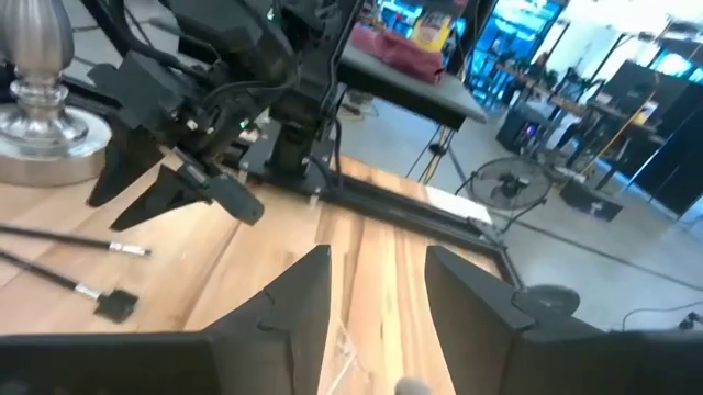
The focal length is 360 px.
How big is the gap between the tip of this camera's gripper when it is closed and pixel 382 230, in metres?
0.422

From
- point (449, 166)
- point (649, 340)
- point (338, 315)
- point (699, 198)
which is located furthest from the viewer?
point (699, 198)

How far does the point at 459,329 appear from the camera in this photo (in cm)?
8.2

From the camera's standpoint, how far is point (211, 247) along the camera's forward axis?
38.4 cm

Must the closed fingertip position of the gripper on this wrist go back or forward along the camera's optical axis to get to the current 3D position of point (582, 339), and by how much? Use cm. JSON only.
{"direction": "back", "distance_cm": 6.2}

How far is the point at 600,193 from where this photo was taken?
3698 millimetres

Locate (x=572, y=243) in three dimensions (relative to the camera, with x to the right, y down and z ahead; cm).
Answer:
(186.8, 36.0, 294.0)

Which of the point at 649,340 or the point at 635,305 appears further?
the point at 635,305

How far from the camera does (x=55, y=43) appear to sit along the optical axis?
33.6cm

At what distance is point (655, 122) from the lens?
11.753 ft

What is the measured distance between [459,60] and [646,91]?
361.6 centimetres

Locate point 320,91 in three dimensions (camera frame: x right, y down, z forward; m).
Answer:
(-0.036, -0.136, 0.446)

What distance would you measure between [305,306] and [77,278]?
0.329m

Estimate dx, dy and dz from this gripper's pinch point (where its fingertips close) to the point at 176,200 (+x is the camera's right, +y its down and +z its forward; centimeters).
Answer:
(-15.5, -1.8, 18.8)

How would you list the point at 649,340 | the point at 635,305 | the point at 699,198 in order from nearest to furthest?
the point at 649,340
the point at 635,305
the point at 699,198

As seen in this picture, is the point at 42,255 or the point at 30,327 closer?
the point at 30,327

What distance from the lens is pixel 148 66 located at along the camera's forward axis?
0.241 m

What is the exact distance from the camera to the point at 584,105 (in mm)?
3979

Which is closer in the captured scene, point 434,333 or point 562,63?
point 434,333

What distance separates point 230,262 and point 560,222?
3527 mm

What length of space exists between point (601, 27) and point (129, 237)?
5313 millimetres

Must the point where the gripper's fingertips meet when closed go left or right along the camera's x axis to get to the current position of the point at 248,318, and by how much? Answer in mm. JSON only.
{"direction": "left", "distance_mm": 28}

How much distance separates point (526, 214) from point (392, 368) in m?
3.157

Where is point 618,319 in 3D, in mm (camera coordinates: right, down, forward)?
(1714, 761, 2230)

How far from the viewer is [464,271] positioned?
0.086 metres

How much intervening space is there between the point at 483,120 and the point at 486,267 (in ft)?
1.298

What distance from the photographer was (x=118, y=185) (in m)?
0.300
